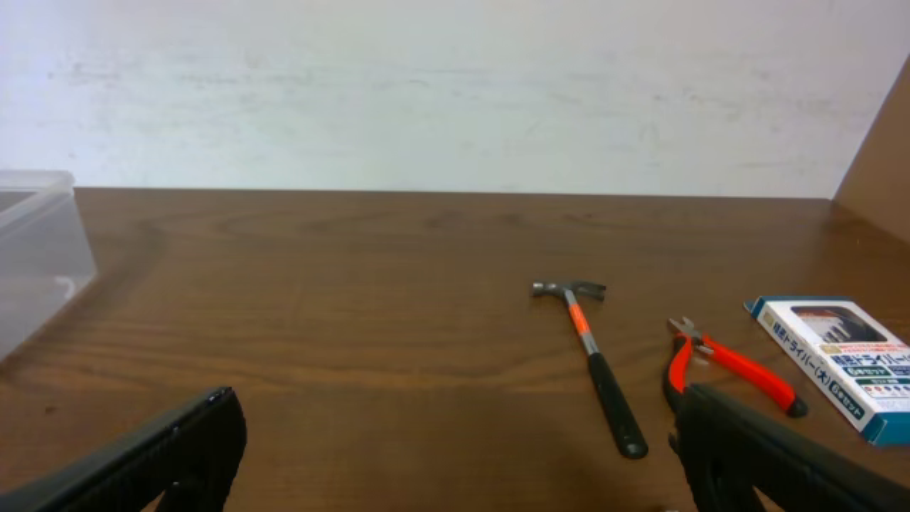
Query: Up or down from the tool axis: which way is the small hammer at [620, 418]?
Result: In gripper coordinates, the vertical direction toward the small hammer at [620, 418] is down.
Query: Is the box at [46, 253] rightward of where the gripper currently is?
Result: No.
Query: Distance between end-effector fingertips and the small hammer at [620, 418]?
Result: The fingertips are 23.7 cm from the small hammer at [620, 418].
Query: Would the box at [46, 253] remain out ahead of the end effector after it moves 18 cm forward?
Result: Yes.
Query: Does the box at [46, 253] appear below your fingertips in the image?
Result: No.
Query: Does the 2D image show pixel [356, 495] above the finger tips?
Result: No.
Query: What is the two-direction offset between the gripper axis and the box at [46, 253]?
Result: The sideways and vertical offset from the gripper's axis to the box at [46, 253] is 31.9 cm to the left and 7.7 cm down.
